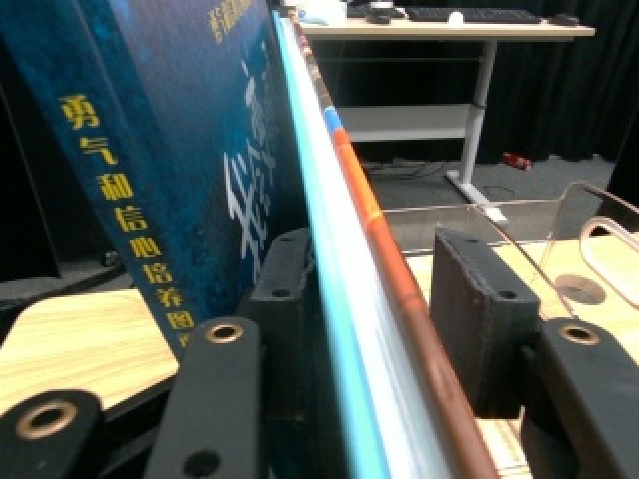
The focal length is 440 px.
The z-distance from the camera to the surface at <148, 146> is 0.07 m.
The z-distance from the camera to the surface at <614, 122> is 2.29 m.
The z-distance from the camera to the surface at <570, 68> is 2.05 m.
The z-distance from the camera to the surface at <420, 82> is 1.85 m.
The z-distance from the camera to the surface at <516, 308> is 0.07 m.
